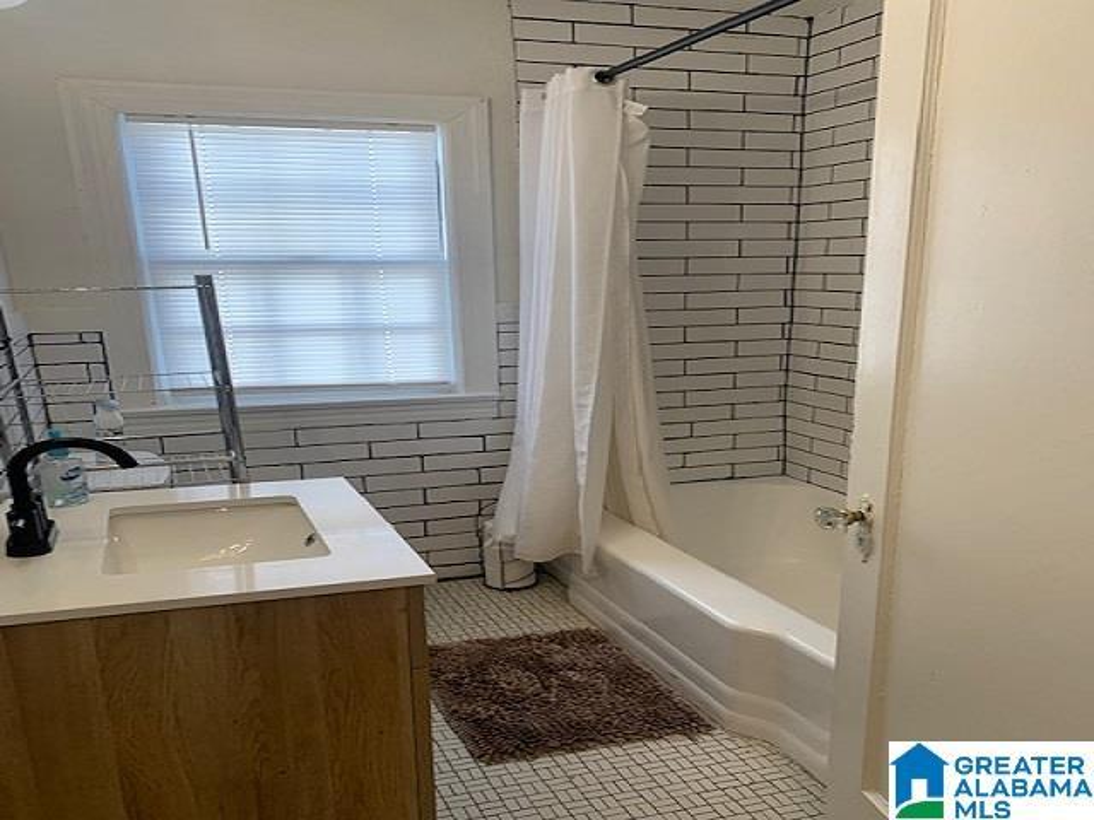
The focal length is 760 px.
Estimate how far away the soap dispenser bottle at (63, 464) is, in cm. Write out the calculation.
Edge pixels: (52, 427), (68, 506)
Real size ≈ 17.7 cm
Size in the image = √((68 − 52)² + (506 − 427)²) = 81 px
Distance from the camera = focal length × real size / size in the image = 760 × 17.7 / 81 = 166.1 cm
